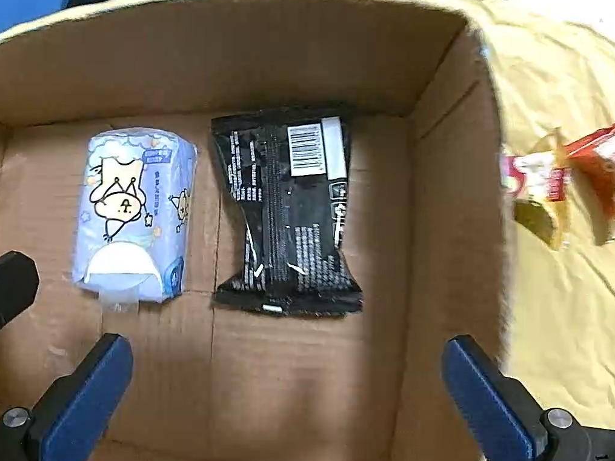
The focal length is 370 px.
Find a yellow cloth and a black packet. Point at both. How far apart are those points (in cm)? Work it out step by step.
Yellow cloth: pixel (600, 323), depth: about 20.7 cm
Black packet: pixel (283, 162), depth: about 21.1 cm
Offset across the image: about 27.1 cm
Depth offset = 21.1 - 20.7 = 0.4 cm
Total distance = sqrt(offset across the image^2 + depth offset^2) = sqrt(27.1^2 + 0.4^2) = 27.1 cm
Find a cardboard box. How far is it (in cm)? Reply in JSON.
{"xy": [270, 451], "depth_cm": 21.5}
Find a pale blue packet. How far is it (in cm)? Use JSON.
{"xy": [139, 175], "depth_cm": 21.0}
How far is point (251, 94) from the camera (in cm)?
21.0
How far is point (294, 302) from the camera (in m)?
0.204
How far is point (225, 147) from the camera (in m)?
0.220
